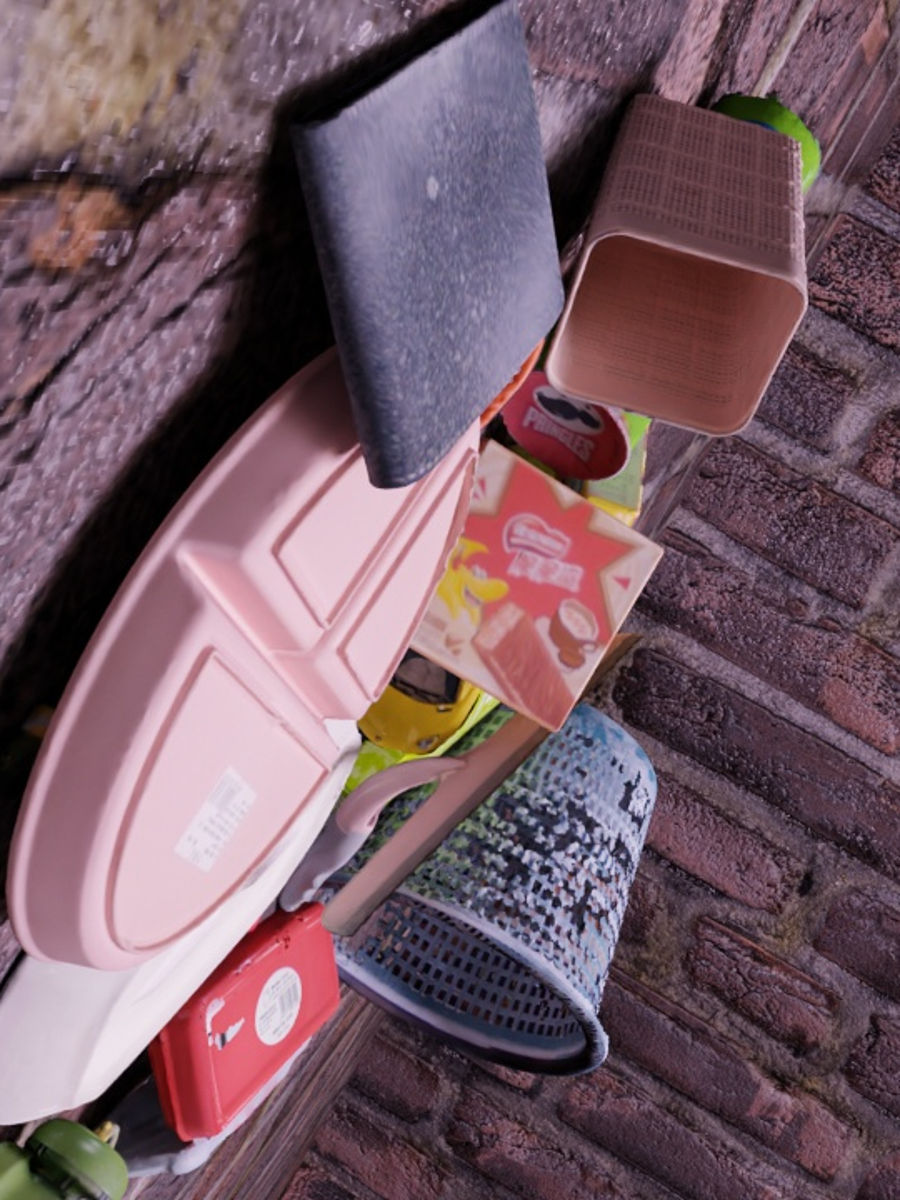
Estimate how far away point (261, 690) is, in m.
0.468
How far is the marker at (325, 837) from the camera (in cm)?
83.3
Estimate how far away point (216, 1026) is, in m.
0.809
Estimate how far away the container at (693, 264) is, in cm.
64.8
